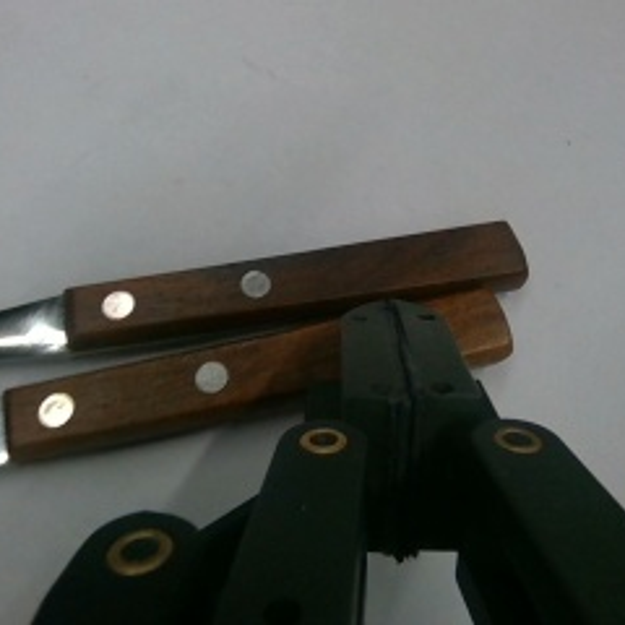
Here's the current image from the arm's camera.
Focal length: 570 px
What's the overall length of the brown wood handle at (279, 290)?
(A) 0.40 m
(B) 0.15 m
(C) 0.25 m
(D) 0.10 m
D
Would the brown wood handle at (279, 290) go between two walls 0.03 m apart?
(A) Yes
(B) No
A
